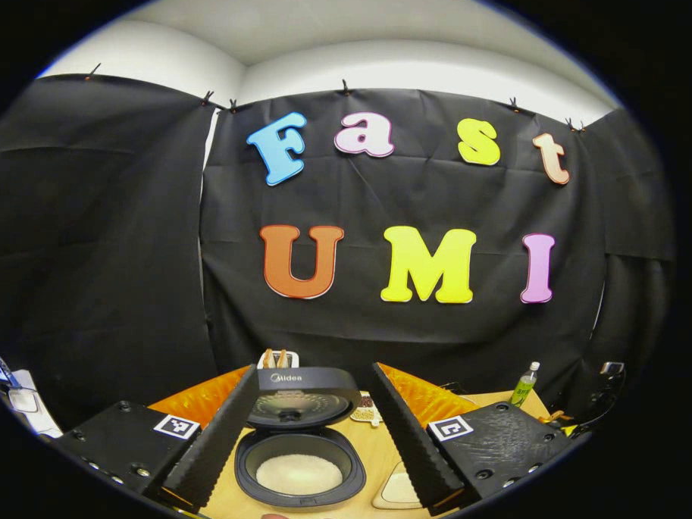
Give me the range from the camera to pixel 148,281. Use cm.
61.3cm.
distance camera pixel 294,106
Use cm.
78.3cm.
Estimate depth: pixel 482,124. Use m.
0.677m.
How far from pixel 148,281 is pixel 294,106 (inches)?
36.8in.
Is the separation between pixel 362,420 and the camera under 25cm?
No.
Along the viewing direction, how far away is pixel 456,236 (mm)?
741mm.
